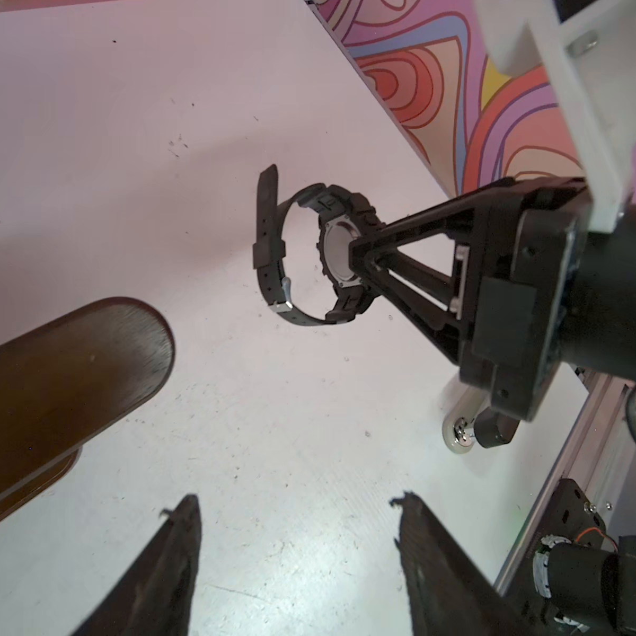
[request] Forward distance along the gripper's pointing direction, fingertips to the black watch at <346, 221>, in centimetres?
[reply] The black watch at <346, 221>: 14.2 centimetres.
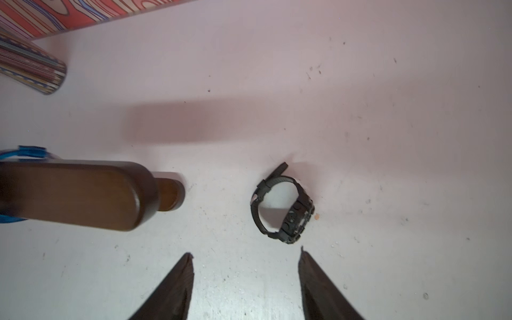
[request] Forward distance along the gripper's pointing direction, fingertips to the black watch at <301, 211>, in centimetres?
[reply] The black watch at <301, 211>: 8.7 centimetres.
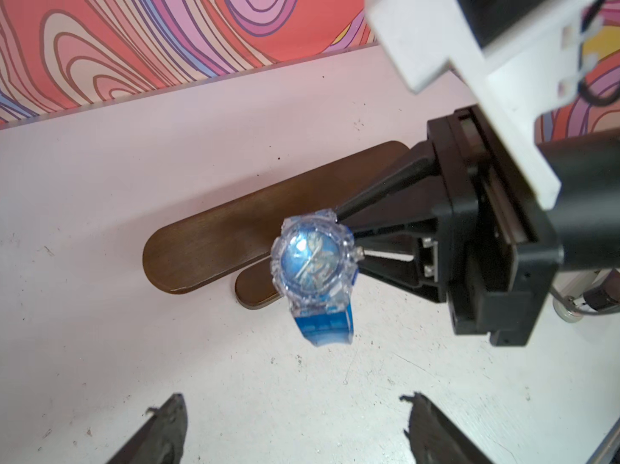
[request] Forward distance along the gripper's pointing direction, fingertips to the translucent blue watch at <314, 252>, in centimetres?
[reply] The translucent blue watch at <314, 252>: 4.5 centimetres.
